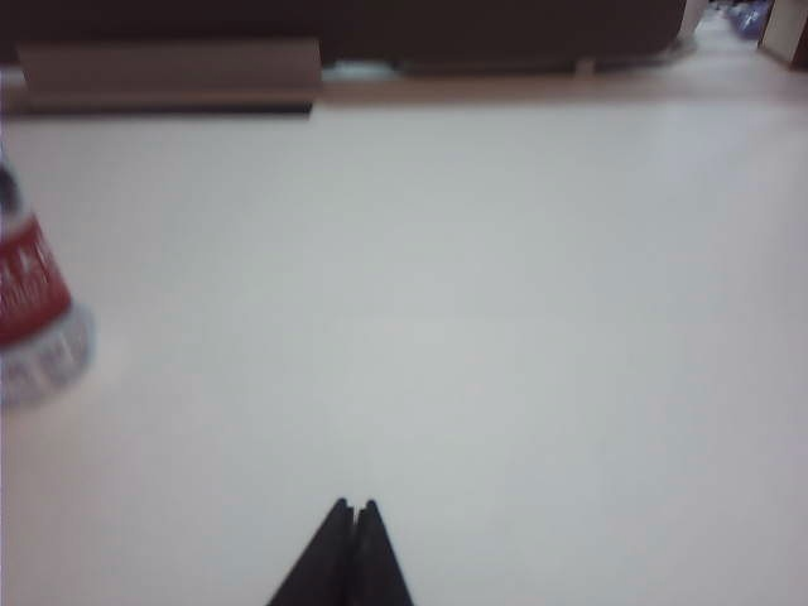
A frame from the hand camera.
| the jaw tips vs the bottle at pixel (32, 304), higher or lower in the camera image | Lower |
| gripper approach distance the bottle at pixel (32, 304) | 16.3 centimeters |
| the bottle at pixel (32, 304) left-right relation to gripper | Left |
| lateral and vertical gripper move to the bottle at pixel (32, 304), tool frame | Left 17.2 centimeters, then down 6.1 centimeters |
